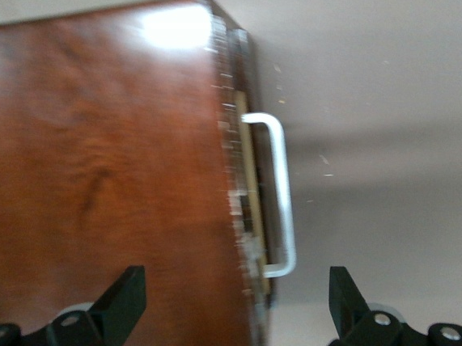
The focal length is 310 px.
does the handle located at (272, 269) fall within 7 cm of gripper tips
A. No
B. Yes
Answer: A.
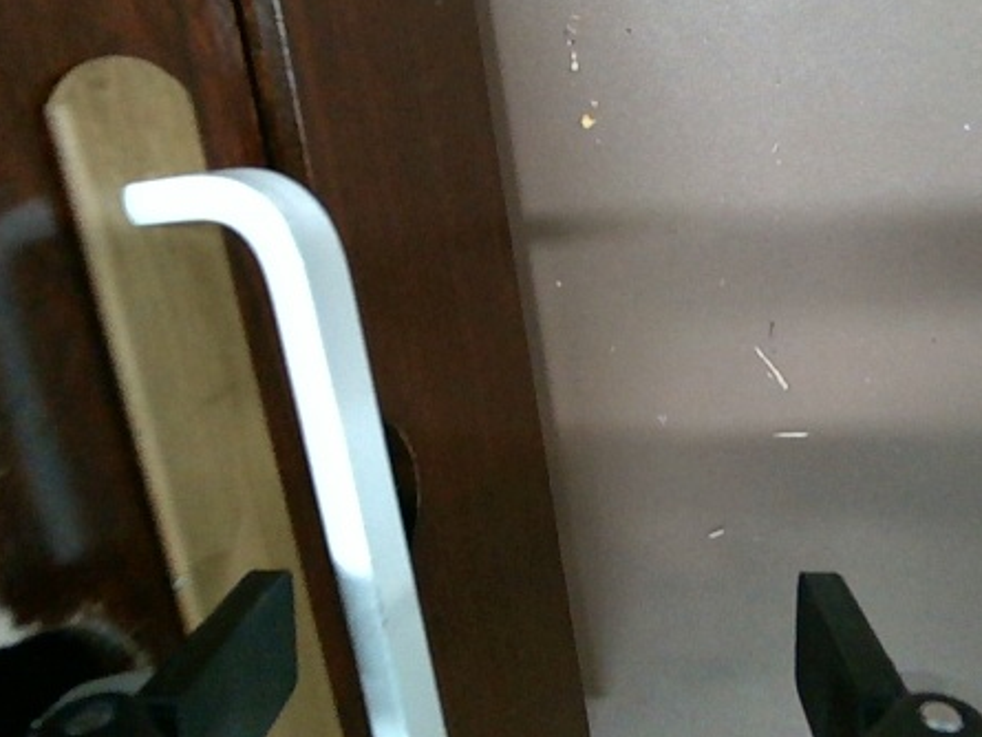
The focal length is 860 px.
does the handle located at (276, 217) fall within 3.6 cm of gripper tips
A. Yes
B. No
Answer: B.
